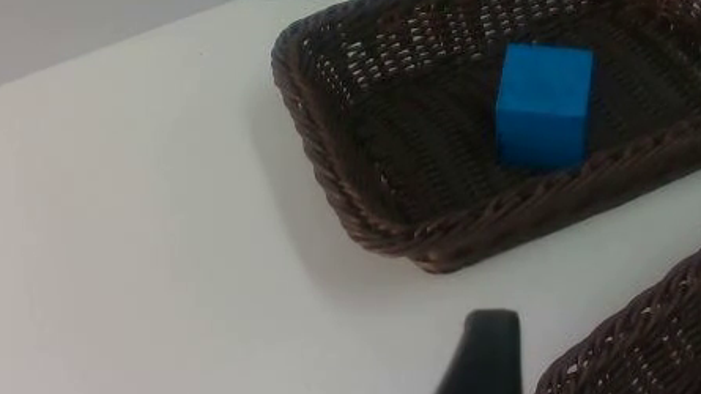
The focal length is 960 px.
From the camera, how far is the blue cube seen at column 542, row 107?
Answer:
Approximately 0.519 m.
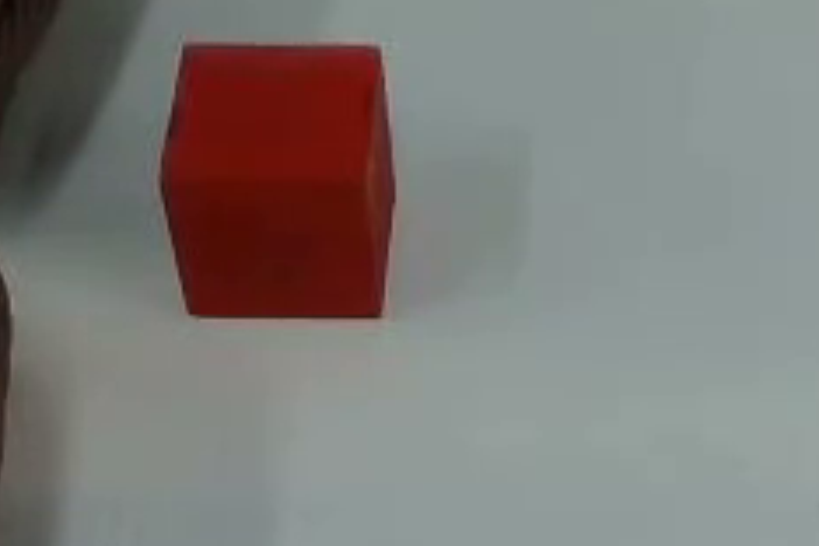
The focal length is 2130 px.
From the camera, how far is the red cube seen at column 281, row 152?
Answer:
Approximately 0.500 m.
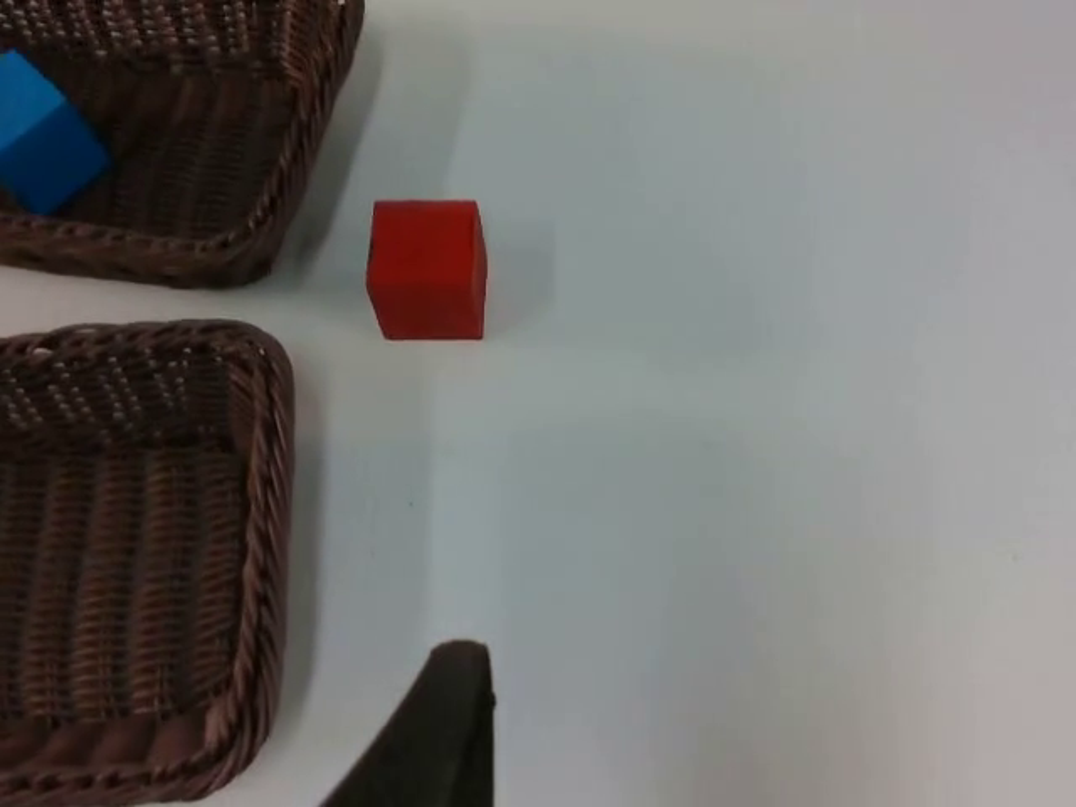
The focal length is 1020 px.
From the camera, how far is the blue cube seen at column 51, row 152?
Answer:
Approximately 0.512 m.
